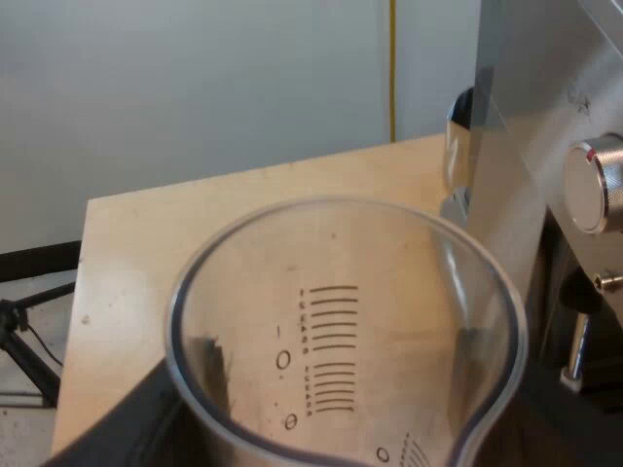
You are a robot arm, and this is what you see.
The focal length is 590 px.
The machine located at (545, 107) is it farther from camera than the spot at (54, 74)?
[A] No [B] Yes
A
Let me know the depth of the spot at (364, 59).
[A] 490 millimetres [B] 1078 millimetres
B
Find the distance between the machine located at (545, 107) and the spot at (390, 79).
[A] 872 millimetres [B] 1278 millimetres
A
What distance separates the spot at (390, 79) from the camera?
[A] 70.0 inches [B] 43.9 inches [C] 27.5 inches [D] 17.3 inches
B
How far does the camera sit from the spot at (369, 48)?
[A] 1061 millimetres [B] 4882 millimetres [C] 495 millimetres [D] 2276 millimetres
A
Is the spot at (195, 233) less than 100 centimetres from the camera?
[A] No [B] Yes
B
